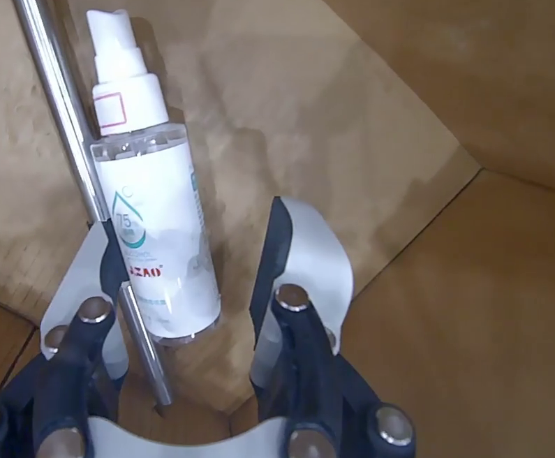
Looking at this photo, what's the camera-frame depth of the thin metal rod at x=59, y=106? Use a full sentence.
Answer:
The camera sees the thin metal rod at x=59, y=106 at a depth of 12.2cm.
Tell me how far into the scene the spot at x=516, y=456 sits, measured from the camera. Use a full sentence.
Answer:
Along the camera's viewing axis, the spot at x=516, y=456 is 12.5cm out.
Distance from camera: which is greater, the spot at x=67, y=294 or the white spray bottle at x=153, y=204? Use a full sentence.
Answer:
Comparing the spot at x=67, y=294 with the white spray bottle at x=153, y=204, the object at greater depth is the white spray bottle at x=153, y=204.
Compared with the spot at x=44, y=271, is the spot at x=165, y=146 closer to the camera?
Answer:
yes
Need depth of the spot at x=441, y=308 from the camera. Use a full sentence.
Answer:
From where the picture was taken, the spot at x=441, y=308 is about 17.7cm away.
